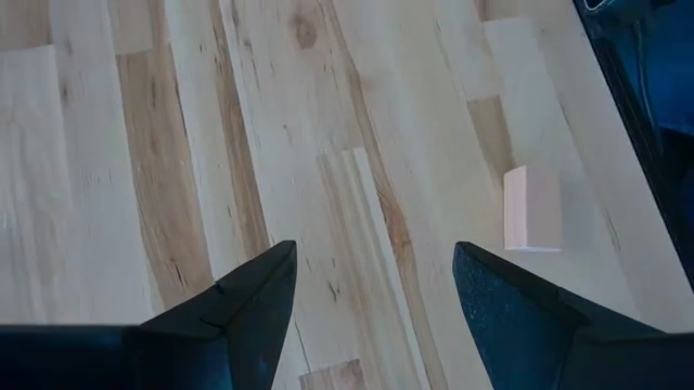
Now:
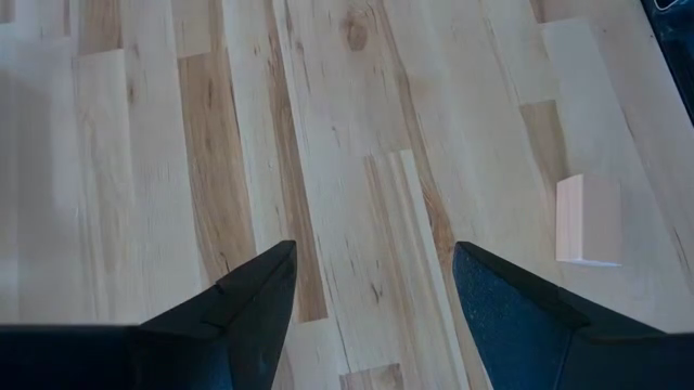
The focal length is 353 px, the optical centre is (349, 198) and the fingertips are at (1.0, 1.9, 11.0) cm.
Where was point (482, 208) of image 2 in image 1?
[434, 202]
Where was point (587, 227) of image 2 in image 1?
[531, 216]
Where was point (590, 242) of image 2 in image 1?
[535, 230]
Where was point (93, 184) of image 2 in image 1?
[23, 191]
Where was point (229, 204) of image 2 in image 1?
[178, 207]
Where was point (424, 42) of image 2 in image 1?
[373, 40]
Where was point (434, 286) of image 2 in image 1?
[390, 282]
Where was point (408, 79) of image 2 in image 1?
[359, 77]
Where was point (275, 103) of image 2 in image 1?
[224, 102]
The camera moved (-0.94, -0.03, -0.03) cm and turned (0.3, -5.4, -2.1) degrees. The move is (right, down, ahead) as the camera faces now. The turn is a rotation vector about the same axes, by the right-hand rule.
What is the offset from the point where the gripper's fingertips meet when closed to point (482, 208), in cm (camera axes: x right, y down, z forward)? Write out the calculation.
Match in image 1: (434, 202)
Lens distortion: small
Corrected for the turn = (434, 202) rotated by (-0.3, 5.4, 2.1) degrees = (470, 208)
Parallax in x = 470 - 482 = -12 px
Pixels from centre = 470 - 349 = 121 px
Depth = (focal length × move right - pixels from centre × move ahead) / parallax = (353 × (-0.94) - 121 × (-0.03)) / (-12) = (-331.82 - (-3.63)) / (-12) = -328.19 / (-12) = 27.3 cm
Right of the camera = (x - centre x) × depth / focal length = (482 - 349) × 27.3 / 353 = 10.3 cm
Down from the camera = (y - centre y) × depth / focal length = (208 - 198) × 27.3 / 353 = 0.8 cm
From the fingertips = (right, down, depth) - fingertips = (10.3, 0.8, 27.3) - (1.0, 1.9, 11.0) = (9.3, -1.1, 16.3) cm
Between the fingers? no
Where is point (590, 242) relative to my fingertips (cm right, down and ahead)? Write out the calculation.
Match in image 1: (535, 230)
Lens distortion: small, but the point shifts too little to triangulate reliably
Depth ≈ 23.0 cm
Right of the camera ≈ 15.9 cm
Down from the camera ≈ 2.9 cm
From the fingertips = (right, down, depth) - fingertips = (15.9, 2.9, 23.0) - (1.0, 1.9, 11.0) = (14.9, 1.0, 12.0) cm
Between the fingers? no
